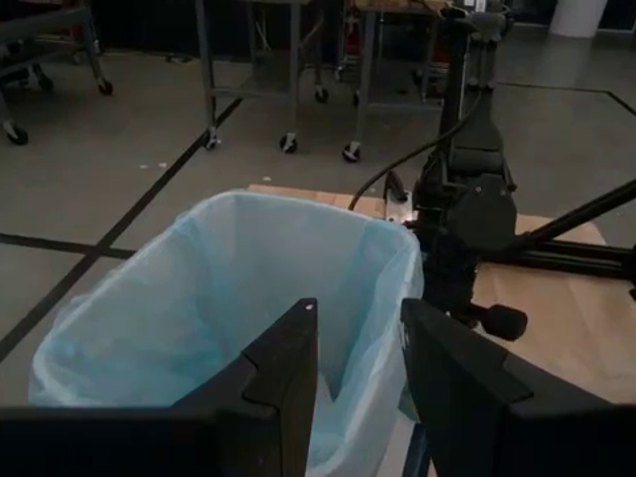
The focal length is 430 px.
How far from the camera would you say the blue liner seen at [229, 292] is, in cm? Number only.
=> 37
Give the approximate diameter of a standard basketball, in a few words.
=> About 24 centimetres.
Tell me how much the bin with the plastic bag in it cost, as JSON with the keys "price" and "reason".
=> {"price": null, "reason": "The price can't be told from the photo."}
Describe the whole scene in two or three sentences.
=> A bin lined with a pale blue plastic bag stands in front of the dark jaws of a gripper, next to a light wooden surface with black mechanical equipment on it. Behind it is a dim room with a grey floor marked with dark lines, and wheeled tables or carts stand in the background.
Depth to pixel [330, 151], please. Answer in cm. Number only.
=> 308
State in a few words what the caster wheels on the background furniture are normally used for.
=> Rolling the furniture around easily.
